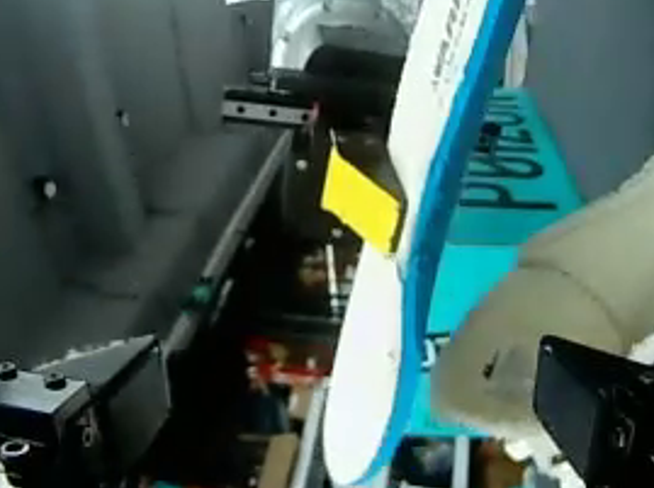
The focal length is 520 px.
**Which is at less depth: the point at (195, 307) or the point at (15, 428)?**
point at (15, 428)

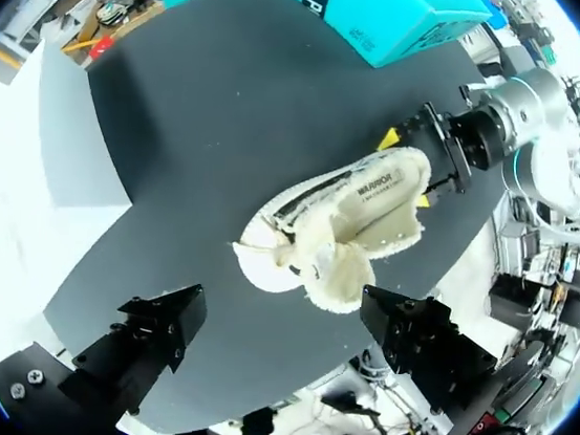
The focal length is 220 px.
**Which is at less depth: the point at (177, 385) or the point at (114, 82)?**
point at (114, 82)

